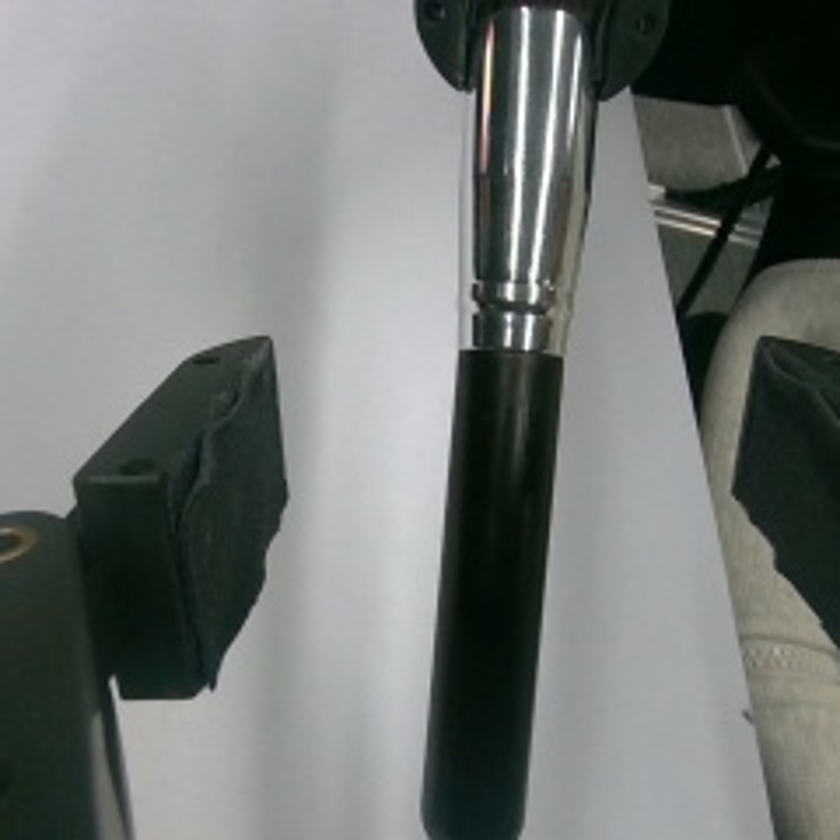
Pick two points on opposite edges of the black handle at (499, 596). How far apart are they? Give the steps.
Actual size ~ 1.2 cm
Edge pixels: (442, 592), (540, 600)
Apparent size = sqrt((540 - 442)**2 + (600 - 592)**2) = 98 px
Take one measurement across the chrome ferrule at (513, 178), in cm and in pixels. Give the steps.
Actual size ~ 1.6 cm
Edge pixels: (470, 175), (588, 184)
Apparent size = sqrt((588 - 470)**2 + (184 - 175)**2) = 118 px
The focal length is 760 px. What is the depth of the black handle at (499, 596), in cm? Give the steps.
Distance from the camera = focal length * actual size / apparent size = 760 * 1.2 / 98 = 9.3 cm
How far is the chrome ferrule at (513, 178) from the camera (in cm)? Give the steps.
Distance from the camera = focal length * actual size / apparent size = 760 * 1.6 / 118 = 10.3 cm
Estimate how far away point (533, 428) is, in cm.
9.6
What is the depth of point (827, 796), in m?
0.213
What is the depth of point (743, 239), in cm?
123.0
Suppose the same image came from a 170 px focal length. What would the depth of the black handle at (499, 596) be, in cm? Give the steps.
Distance from the camera = focal length * actual size / apparent size = 170 * 1.2 / 98 = 2.1 cm
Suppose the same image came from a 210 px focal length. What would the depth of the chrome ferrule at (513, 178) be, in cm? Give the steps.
Distance from the camera = focal length * actual size / apparent size = 210 * 1.6 / 118 = 2.8 cm
